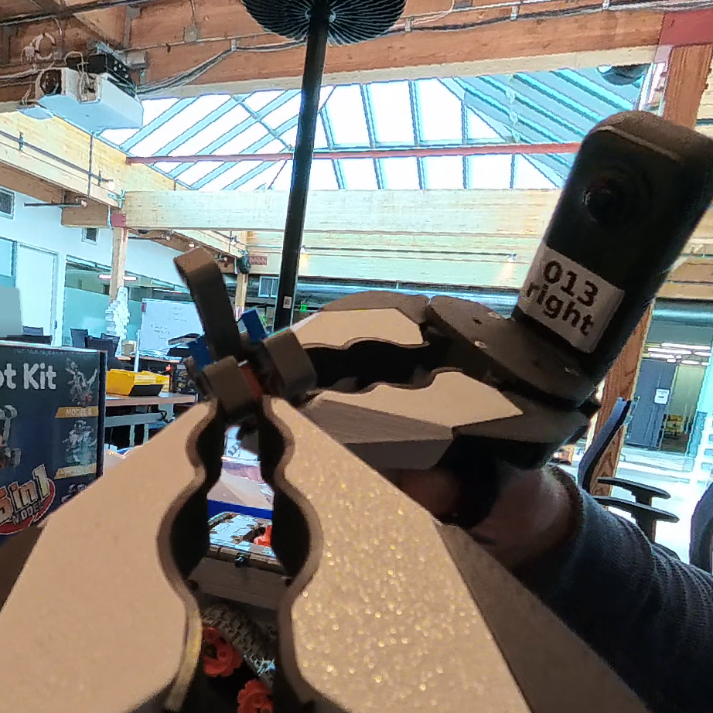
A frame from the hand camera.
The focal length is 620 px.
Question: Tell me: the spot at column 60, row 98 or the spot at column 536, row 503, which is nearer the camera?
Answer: the spot at column 536, row 503

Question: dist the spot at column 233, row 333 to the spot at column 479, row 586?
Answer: approximately 84mm

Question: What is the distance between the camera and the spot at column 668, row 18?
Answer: approximately 4152mm

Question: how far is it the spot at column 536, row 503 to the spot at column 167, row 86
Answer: approximately 5141mm

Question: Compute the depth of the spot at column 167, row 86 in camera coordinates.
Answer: approximately 4791mm

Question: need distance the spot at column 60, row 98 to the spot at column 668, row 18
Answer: approximately 3673mm

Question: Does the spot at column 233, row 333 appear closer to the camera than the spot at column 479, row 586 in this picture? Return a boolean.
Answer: false

